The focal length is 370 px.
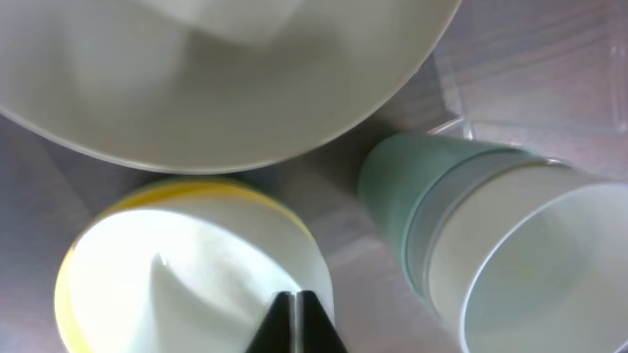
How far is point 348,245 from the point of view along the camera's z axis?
9.80 inches

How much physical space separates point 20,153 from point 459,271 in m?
0.215

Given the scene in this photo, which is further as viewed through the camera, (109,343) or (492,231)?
(109,343)

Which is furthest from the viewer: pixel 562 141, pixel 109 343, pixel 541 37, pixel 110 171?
pixel 562 141

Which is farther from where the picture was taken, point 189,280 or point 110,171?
point 110,171

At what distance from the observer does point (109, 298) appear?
0.160 meters

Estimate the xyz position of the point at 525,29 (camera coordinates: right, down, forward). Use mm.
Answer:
(131, -91, 233)

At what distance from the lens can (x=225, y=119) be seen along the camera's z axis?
0.519ft

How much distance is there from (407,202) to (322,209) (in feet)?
0.302

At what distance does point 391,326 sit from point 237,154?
20.2 centimetres

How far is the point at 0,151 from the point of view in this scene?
7.28 inches

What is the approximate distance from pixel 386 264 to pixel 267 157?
15.3 cm

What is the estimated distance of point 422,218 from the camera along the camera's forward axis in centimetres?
13.9

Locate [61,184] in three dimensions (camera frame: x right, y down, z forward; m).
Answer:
(-0.138, 0.004, 0.196)

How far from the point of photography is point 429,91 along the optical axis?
9.07 inches

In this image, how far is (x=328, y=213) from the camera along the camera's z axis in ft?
0.783

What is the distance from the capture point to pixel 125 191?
0.673ft

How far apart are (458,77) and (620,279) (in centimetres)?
13.8

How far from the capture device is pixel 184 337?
173 mm

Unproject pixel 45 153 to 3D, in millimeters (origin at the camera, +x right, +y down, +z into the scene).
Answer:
(-142, -12, 190)

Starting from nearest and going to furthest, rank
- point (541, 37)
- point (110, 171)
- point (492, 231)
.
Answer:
point (492, 231), point (110, 171), point (541, 37)

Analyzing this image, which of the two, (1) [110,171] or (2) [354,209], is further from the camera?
(2) [354,209]

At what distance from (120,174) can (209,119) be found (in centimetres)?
8.0
